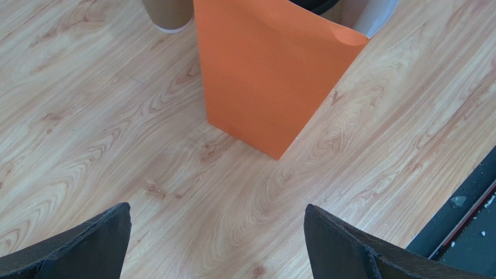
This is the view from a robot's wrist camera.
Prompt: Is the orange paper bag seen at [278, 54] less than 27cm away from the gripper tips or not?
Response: Yes.

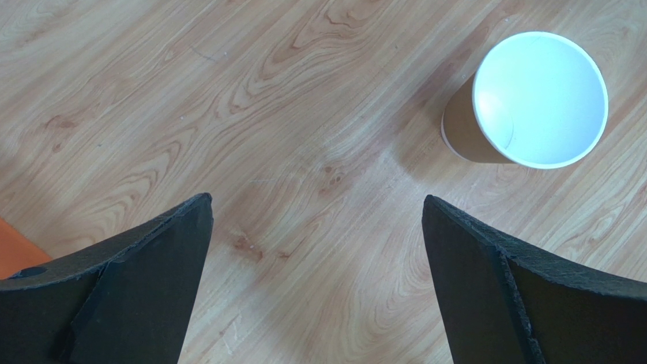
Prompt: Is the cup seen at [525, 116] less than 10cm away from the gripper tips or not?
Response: No.

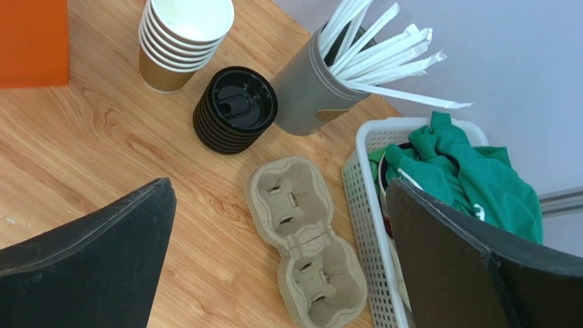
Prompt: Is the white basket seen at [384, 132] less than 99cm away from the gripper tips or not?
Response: Yes.

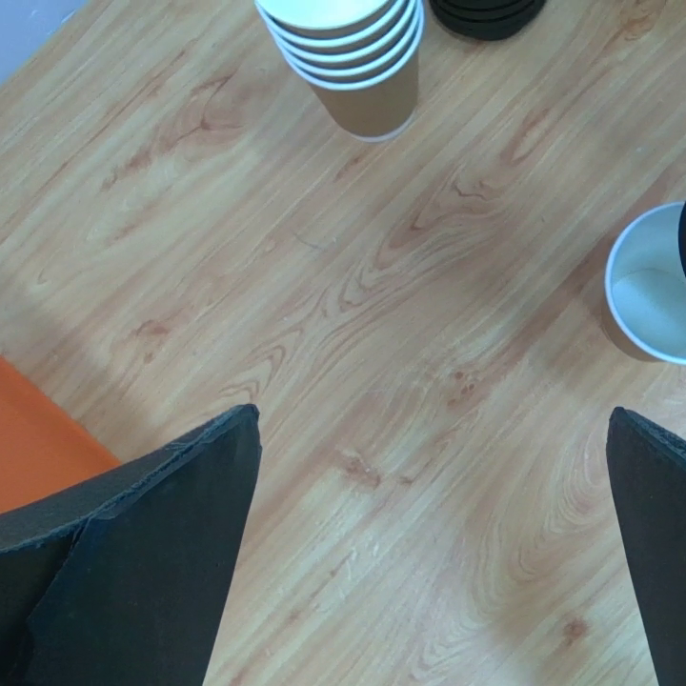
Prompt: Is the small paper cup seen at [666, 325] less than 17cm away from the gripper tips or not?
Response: No.

